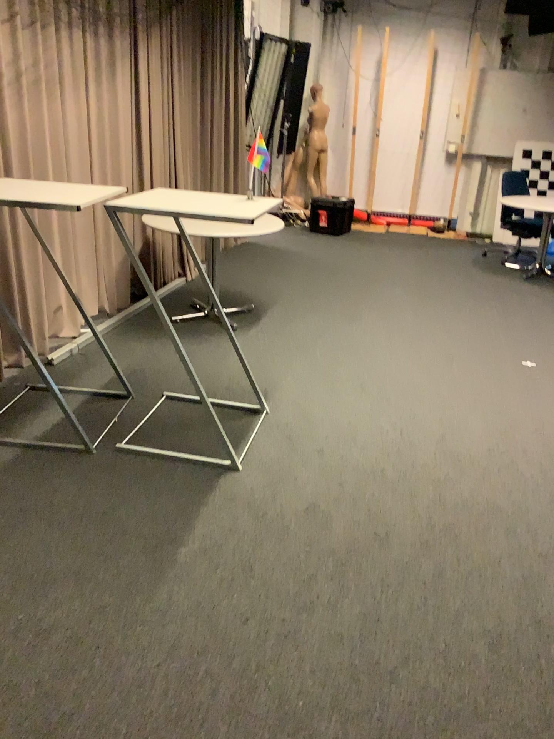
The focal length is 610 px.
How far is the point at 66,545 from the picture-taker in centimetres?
219

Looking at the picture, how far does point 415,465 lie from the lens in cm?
283

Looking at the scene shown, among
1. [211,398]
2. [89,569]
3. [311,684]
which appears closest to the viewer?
[311,684]

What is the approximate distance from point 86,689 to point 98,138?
3.31 m

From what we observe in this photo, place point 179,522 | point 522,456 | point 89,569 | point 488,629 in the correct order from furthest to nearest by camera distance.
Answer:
point 522,456
point 179,522
point 89,569
point 488,629

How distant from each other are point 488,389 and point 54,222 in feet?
9.19

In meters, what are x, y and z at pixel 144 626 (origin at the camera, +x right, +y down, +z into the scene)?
(-0.40, 0.81, 1.87)

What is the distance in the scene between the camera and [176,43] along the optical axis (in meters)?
4.69

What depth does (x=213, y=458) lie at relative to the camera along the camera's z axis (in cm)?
276

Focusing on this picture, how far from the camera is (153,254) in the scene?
4.70m

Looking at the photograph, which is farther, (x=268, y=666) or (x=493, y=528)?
(x=493, y=528)

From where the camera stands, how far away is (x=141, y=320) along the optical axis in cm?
435

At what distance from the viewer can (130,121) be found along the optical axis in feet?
14.0

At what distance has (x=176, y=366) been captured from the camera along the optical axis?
3699 millimetres

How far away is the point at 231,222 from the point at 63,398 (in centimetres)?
157

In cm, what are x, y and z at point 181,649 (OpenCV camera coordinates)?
(-28, 84, 179)

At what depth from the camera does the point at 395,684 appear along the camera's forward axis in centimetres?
173

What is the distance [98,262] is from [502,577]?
3.16 meters

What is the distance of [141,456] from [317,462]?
80 centimetres

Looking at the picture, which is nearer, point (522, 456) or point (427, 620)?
point (427, 620)

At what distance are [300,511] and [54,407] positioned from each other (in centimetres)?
137

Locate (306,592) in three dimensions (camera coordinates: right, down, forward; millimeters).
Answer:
(100, 768, 2045)

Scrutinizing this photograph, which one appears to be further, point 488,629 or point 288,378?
point 288,378
